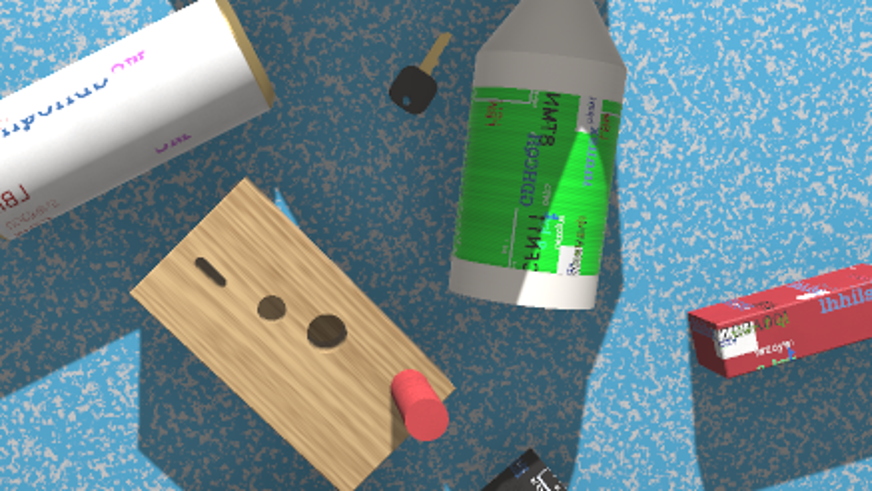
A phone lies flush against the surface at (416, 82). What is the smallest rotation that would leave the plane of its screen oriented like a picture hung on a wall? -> 89°
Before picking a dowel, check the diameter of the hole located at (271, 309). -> 12 mm
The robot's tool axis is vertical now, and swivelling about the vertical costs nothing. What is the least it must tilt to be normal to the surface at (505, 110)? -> 43°
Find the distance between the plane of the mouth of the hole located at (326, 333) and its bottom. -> 31 mm
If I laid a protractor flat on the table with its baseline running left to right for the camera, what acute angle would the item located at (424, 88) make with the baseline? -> 57°
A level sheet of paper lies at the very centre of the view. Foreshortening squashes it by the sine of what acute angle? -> 81°
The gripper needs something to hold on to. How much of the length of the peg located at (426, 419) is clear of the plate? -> 60 mm
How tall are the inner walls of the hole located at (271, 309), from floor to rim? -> 9 mm
